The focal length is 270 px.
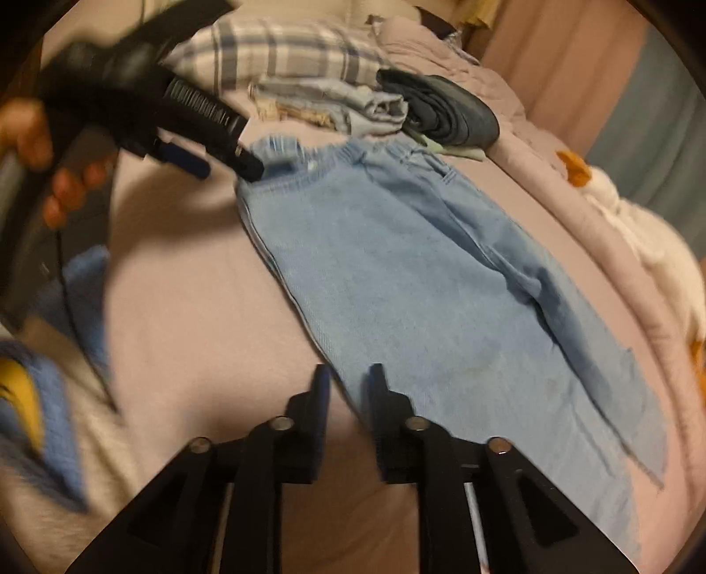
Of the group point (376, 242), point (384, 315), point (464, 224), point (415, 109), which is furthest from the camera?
point (415, 109)

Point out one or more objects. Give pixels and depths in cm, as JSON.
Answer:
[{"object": "pants", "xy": [419, 265], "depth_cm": 16.8}]

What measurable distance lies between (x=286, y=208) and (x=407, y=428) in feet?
0.487

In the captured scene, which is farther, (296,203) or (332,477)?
(296,203)

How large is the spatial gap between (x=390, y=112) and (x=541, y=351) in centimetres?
38.8

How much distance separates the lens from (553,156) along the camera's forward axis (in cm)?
60.4

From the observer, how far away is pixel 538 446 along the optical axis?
121 millimetres

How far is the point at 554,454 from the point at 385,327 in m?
0.145

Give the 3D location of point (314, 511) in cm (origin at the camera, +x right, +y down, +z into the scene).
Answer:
(-1.5, 8.1, 8.1)

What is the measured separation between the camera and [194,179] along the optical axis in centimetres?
17.8

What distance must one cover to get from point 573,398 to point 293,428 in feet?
0.655

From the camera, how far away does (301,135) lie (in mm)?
278

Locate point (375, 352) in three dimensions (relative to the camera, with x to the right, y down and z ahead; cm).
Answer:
(1.1, 2.4, 12.8)

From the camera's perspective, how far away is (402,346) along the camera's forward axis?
134 millimetres

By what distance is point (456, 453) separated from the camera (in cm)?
6.6

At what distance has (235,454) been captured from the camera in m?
0.065

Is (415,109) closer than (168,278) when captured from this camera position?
No

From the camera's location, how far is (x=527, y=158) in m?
0.419
